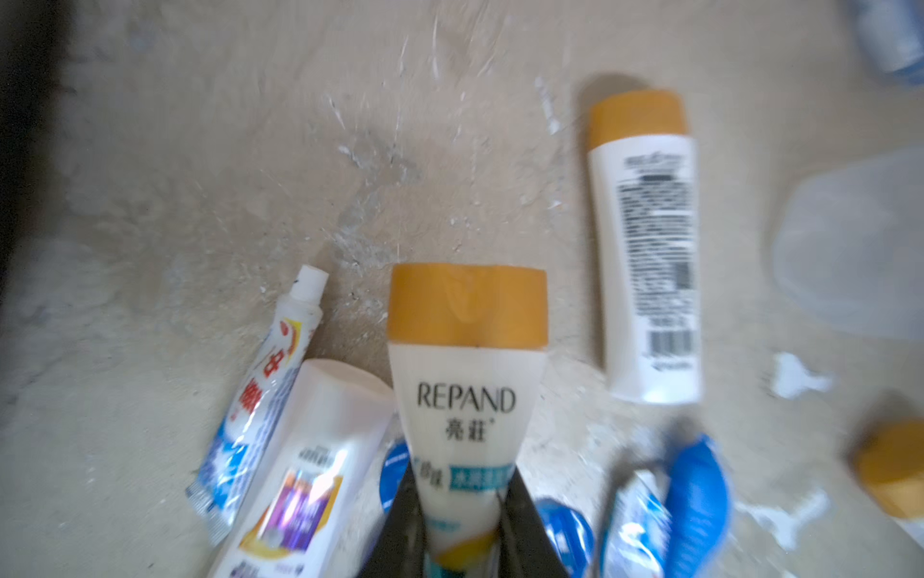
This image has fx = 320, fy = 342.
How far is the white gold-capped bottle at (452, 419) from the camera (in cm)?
7.1
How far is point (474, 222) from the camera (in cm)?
14.9
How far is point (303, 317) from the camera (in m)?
0.126
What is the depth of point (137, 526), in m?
0.137
